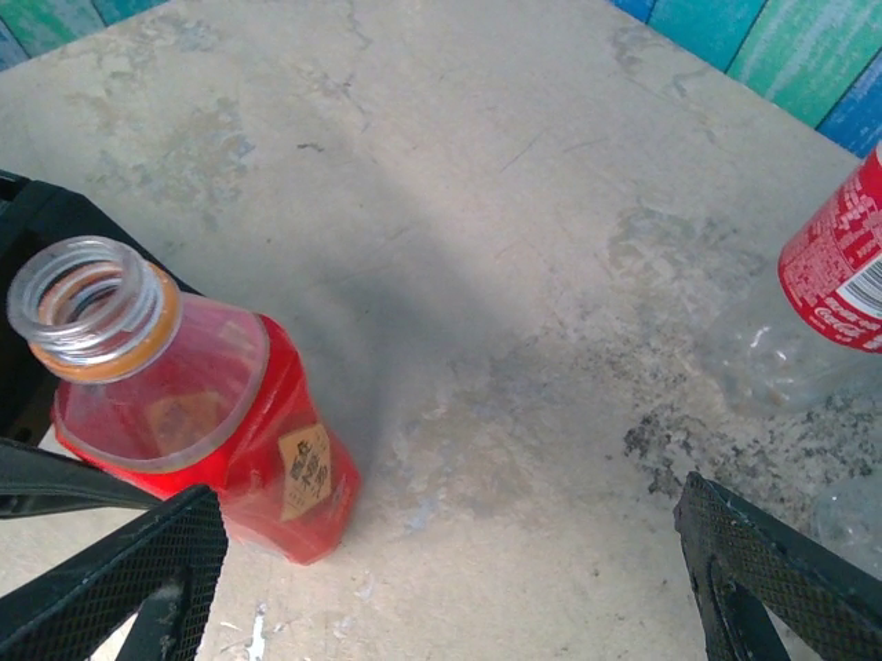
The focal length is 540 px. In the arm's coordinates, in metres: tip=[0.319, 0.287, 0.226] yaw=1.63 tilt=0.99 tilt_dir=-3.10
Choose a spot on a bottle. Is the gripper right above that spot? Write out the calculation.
Bottle: at (182, 393)
Where the gripper would land: (443, 585)
Error right in the image ≈ -0.068 m
Error up in the image ≈ 0.035 m
Image right, in the arm's axes = (cos(yaw), sin(yaw)) = (cos(1.63), sin(1.63)) = (-0.059, 0.998)
Image up, in the arm's axes = (-sin(yaw), cos(yaw)) = (-0.998, -0.059)
Move = error right × image right + error up × image up = -0.068 × (-0.059, 0.998) + 0.035 × (-0.998, -0.059) = (-0.031, -0.070) m
New position = tip + move = (0.319, 0.287) + (-0.031, -0.070) = (0.288, 0.217) m
Distance to move = √((-0.031)² + (-0.070)²) = 0.077 m
Lined up (within 0.02 m)? 0.077 ≥ 0.02, so no
